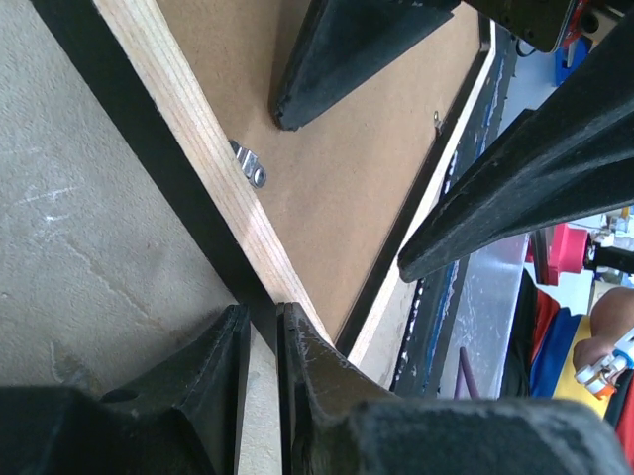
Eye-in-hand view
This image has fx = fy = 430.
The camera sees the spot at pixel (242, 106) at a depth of 5.3 inches.
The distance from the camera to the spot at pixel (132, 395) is 2.7 inches.
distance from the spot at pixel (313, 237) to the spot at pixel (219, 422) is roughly 4.2 inches
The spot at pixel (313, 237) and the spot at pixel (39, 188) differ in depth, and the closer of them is the spot at pixel (39, 188).
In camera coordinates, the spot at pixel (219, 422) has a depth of 3.2 inches.
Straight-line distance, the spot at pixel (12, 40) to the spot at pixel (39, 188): 1.2 inches.
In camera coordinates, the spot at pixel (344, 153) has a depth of 7.7 inches.
